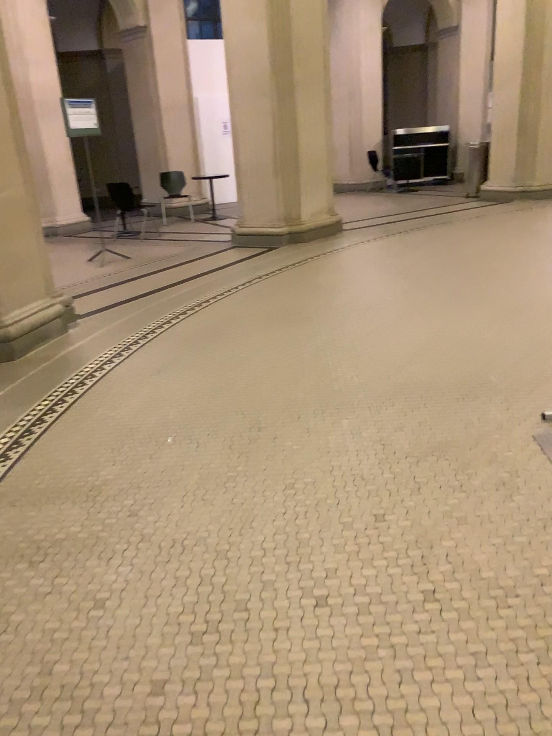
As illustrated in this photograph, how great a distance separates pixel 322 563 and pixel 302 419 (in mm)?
1064

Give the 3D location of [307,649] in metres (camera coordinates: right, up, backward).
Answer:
(0.09, -0.78, -1.64)

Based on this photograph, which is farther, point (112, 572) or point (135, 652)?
point (112, 572)

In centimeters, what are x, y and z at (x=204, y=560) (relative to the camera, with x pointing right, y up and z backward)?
(-23, -66, -201)

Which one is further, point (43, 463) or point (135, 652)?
point (43, 463)

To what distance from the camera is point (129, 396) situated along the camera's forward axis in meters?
3.36

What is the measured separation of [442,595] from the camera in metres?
1.79

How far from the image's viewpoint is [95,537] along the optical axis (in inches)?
85.4

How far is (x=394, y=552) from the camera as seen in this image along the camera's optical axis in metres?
2.00

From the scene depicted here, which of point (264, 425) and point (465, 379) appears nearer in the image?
point (264, 425)

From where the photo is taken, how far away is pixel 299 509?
2258 mm

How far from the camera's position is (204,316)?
15.6 ft

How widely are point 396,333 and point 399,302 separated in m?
0.78

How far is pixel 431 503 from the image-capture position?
2240 mm

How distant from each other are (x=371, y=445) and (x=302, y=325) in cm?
183

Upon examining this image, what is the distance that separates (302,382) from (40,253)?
2332mm

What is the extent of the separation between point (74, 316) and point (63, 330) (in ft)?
1.19

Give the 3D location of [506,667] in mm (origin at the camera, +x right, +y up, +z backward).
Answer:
(586, -779, -1547)

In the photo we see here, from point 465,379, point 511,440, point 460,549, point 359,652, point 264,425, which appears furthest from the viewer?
point 465,379

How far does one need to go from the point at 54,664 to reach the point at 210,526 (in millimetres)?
690

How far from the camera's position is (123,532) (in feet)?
7.18

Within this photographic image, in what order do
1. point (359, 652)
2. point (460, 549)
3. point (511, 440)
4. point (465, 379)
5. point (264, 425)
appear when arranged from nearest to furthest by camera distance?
point (359, 652) < point (460, 549) < point (511, 440) < point (264, 425) < point (465, 379)

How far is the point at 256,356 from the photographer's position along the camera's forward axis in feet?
12.6
